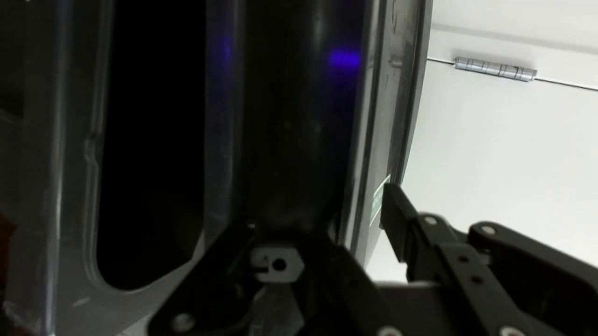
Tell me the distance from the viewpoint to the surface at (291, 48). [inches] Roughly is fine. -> It's about 5 inches away.
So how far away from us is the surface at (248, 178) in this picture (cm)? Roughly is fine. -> It's about 13 centimeters away.
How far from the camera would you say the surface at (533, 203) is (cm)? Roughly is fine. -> 56 centimeters from the camera.
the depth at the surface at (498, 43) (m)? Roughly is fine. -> It's 0.56 meters away.
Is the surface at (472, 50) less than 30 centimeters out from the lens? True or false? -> false
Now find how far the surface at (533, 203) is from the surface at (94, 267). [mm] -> Around 621 millimeters, point to point.
